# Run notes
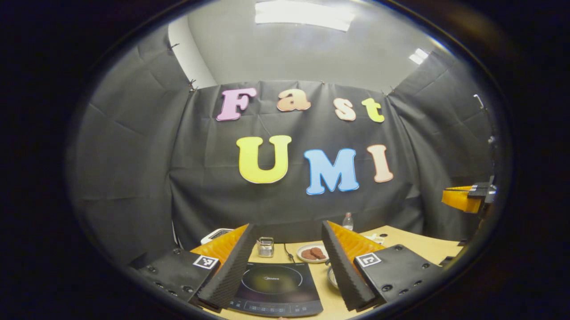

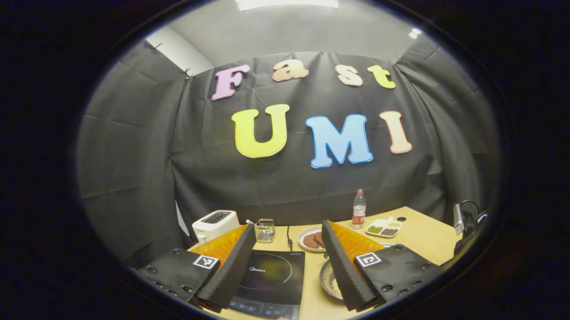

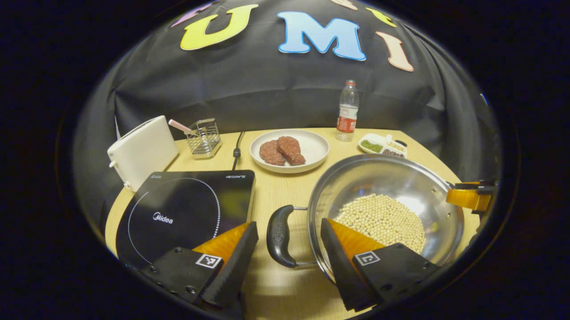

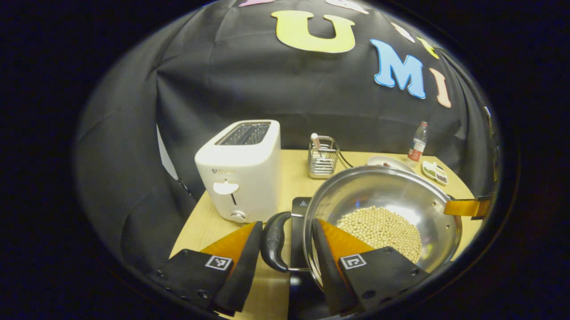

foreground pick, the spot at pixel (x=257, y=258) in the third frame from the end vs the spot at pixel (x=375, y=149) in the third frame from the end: the spot at pixel (x=257, y=258) in the third frame from the end
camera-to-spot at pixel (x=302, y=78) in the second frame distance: 78.3 cm
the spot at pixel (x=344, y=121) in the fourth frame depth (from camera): 50.0 cm
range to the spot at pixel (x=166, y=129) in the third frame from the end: 74.3 cm
